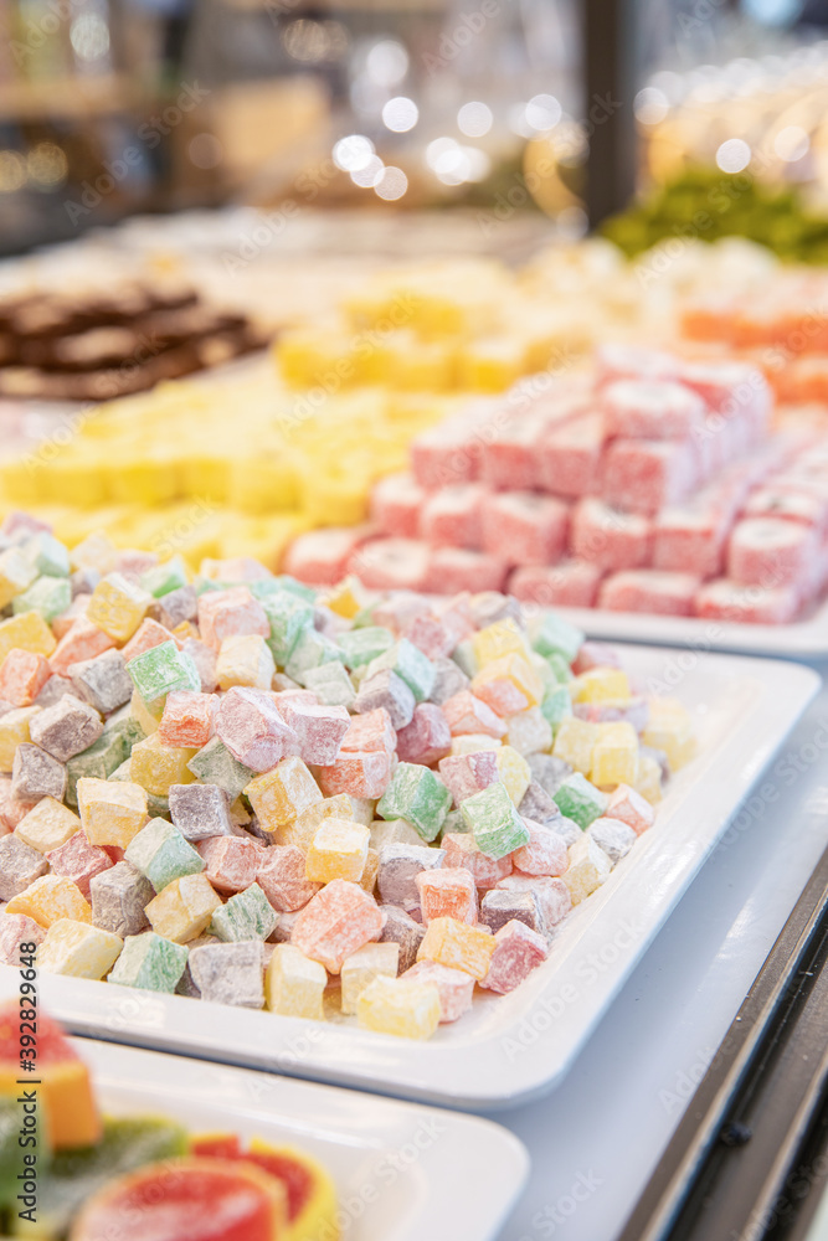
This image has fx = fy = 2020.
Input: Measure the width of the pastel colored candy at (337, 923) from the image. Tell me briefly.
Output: Probably around 1.8cm.
